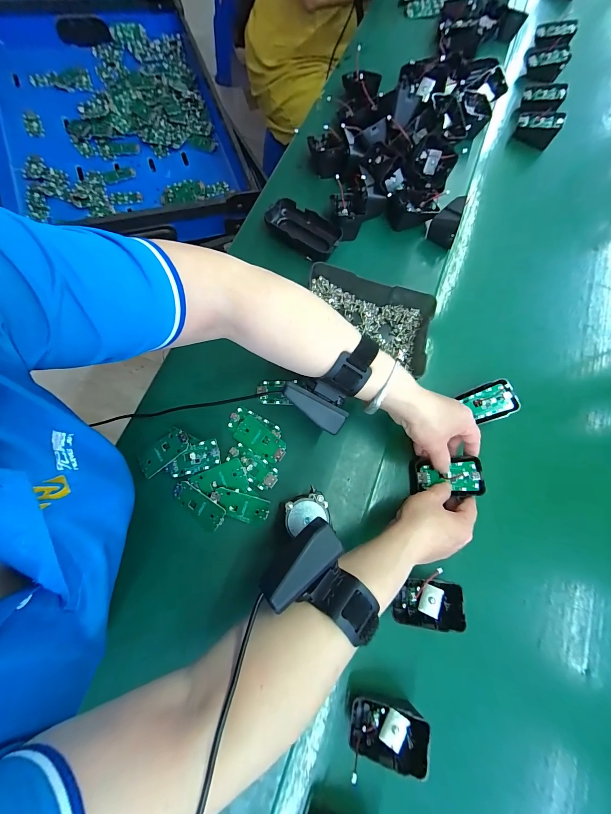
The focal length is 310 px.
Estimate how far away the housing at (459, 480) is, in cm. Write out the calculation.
Edge pixels: (409, 481), (484, 479)
Physical size ≈ 8.6 cm
Size in pixels = √((484 - 409)² + (481 - 479)²) = 75 px
Depth = focal length · physical size / size in pixels = 310 · 8.6 / 75 = 35.5 cm
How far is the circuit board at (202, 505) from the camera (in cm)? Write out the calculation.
Edge pixels: (178, 482), (221, 525)
Physical size ≈ 6.6 cm
Size in pixels = √((221 - 178)² + (525 - 482)²) = 61 px
Depth = focal length · physical size / size in pixels = 310 · 6.6 / 61 = 33.5 cm
